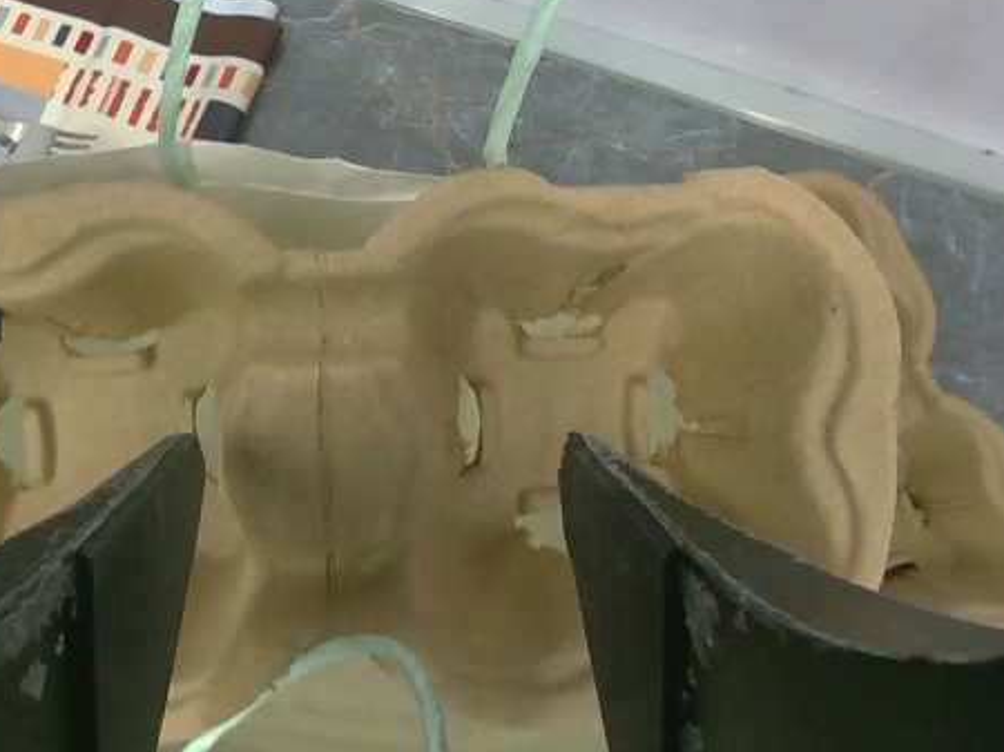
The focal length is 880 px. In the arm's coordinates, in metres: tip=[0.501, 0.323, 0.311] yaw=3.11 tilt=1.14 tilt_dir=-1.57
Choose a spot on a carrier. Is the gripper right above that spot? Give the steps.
Carrier: at (353, 371)
Where the gripper would land: (384, 454)
Error right in the image ≈ -0.005 m
Error up in the image ≈ 0.015 m
Image right, in the arm's axes = (cos(yaw), sin(yaw)) = (cos(3.11), sin(3.11)) = (-1.000, 0.032)
Image up, in the arm's axes = (-sin(yaw), cos(yaw)) = (-0.032, -1.000)
Move = error right × image right + error up × image up = -0.005 × (-1.000, 0.032) + 0.015 × (-0.032, -1.000) = (0.005, -0.015) m
Goal = tip + move = (0.501, 0.323) + (0.005, -0.015) = (0.506, 0.308) m
Length of the move = √(0.005² + (-0.015)²) = 0.016 m
Lined up (within 0.02 m)? 0.016 < 0.02, so yes
